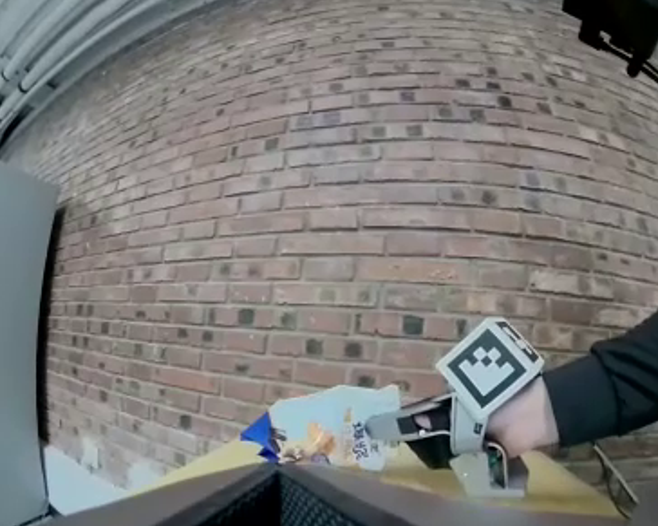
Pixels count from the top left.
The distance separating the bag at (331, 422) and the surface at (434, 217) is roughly 499 mm.
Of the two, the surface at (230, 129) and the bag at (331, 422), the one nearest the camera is the bag at (331, 422).
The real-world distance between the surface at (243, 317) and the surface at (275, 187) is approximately 345 mm.
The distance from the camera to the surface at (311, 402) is 297 mm.
